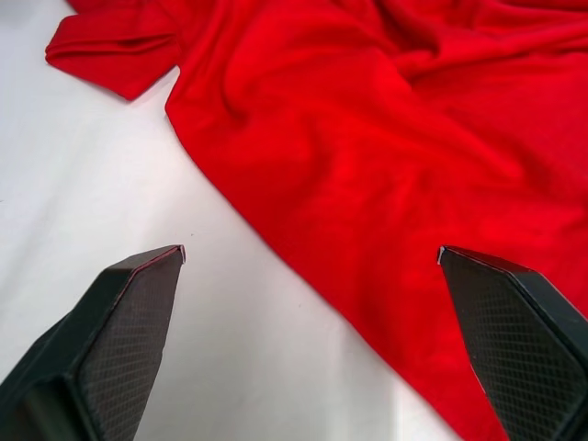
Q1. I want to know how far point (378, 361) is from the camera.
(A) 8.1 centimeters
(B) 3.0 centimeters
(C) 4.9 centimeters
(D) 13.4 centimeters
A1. D

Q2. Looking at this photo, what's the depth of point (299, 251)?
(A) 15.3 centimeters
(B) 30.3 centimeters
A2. A

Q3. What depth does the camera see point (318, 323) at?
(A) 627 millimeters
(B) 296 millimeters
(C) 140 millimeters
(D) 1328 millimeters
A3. C

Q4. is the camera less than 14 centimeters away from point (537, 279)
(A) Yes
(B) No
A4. A

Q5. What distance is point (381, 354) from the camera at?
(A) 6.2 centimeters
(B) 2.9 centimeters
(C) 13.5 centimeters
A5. C

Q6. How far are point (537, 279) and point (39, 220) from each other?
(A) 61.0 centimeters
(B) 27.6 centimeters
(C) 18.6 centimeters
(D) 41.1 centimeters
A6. C

